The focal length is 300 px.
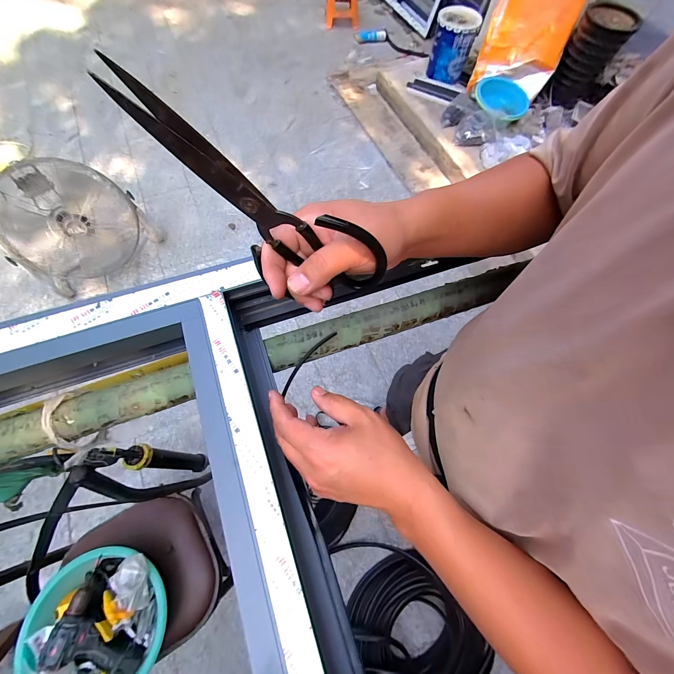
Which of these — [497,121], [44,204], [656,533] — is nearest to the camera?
[656,533]

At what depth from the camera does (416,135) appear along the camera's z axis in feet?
6.721

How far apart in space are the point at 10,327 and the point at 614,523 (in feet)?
1.789

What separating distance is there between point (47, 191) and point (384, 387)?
5.962 ft

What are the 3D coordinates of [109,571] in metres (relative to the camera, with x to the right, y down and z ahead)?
(-0.585, 0.602, 0.771)

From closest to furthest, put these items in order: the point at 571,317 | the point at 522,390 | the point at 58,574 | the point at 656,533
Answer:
the point at 656,533 → the point at 571,317 → the point at 522,390 → the point at 58,574

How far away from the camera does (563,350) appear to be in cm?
22.6

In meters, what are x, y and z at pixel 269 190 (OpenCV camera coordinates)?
(-0.454, -0.990, 2.028)

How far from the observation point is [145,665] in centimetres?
69.0

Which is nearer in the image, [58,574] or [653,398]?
[653,398]

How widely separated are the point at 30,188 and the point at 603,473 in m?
2.078

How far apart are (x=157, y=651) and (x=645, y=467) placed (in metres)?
1.051

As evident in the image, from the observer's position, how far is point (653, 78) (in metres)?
0.215

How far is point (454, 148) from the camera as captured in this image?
198.6 centimetres

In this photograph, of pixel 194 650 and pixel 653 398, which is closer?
pixel 653 398

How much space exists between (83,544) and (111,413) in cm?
73.4

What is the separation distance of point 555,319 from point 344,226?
0.180 metres

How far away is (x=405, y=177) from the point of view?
203.9 cm

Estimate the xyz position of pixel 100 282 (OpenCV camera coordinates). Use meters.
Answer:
(-1.327, -0.308, 1.684)

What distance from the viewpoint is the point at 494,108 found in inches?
80.64

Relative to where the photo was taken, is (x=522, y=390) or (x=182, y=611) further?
(x=182, y=611)

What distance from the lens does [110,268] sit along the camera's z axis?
66.73 inches

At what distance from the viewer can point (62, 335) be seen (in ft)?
1.049
